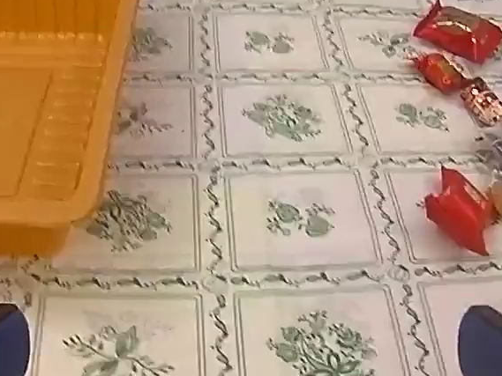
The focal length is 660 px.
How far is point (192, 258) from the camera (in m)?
0.36
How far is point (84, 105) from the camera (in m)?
0.44
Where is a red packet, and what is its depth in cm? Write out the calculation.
Position in the image: (471, 37)
Endpoints: (422, 17), (497, 47)
Apparent size = √((497 − 422)² + (47 − 17)²) = 81 px
Real size ≈ 6.6 cm
Depth = focal length × real size / apparent size = 660 × 6.6 / 81 = 53.8 cm
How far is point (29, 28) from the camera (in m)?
0.50
